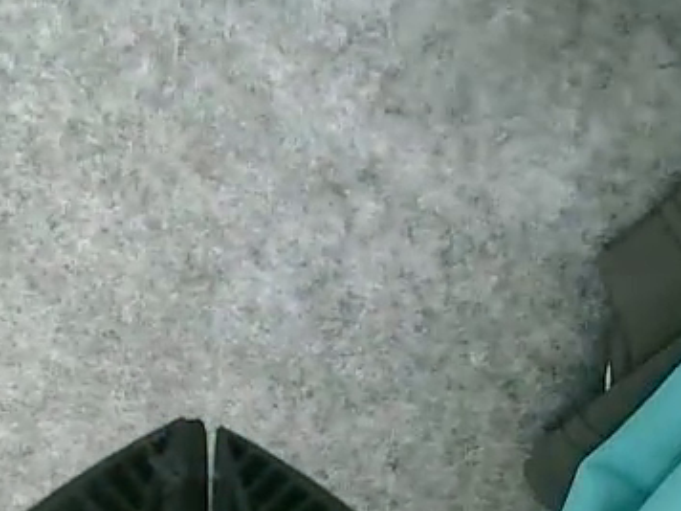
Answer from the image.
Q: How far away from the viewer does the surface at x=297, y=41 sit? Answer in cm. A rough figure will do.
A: 20 cm.
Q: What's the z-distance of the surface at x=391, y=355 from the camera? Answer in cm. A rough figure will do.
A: 23 cm.
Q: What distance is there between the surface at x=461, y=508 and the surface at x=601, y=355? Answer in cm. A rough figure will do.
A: 6 cm.
